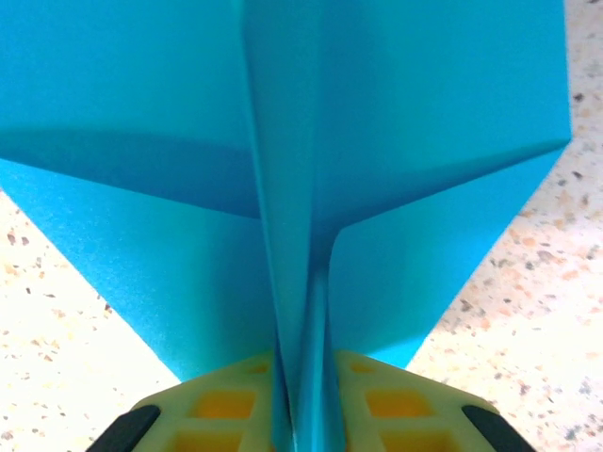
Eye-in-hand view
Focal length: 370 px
> At which pixel can you see any wings, and how far away, in meters?
<424, 141>, 0.081m
> Could you estimate how far the point at <473, 404> is from the camera in meters? Number only.
0.063
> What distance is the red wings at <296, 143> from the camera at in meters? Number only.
no red wings visible
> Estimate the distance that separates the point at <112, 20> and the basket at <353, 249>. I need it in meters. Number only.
no basket in view
> What's the length of the vector from the point at <353, 177> to the point at <108, 129> in meters? Number only.
0.055
